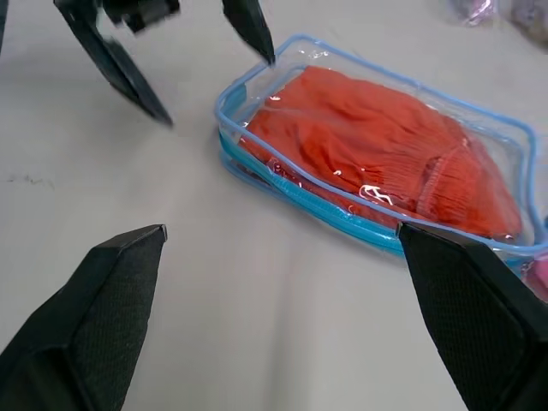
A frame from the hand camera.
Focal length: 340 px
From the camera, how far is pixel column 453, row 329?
around 0.073 metres
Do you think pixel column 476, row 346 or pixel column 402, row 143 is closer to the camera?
pixel column 476, row 346
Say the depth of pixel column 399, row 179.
around 0.244 metres
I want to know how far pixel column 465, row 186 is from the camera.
around 0.241 metres
